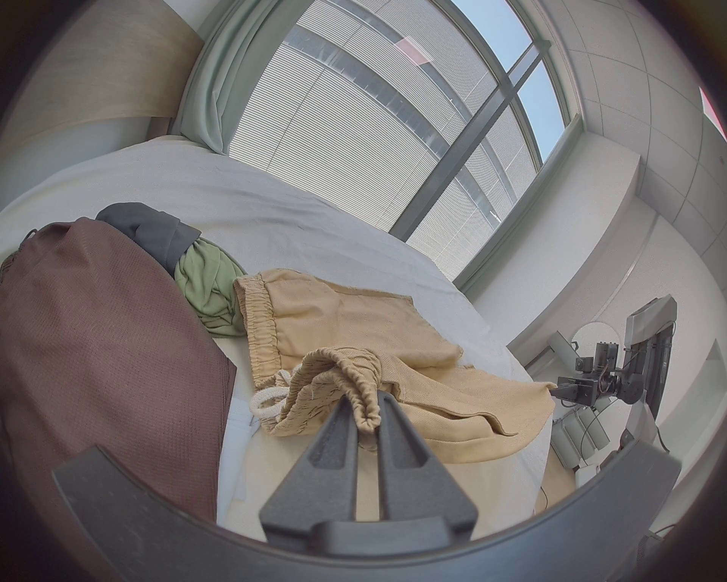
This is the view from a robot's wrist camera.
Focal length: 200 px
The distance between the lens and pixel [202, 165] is 45.8 centimeters.
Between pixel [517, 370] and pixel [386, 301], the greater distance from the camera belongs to pixel [517, 370].
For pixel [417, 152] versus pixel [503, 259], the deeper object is pixel [503, 259].
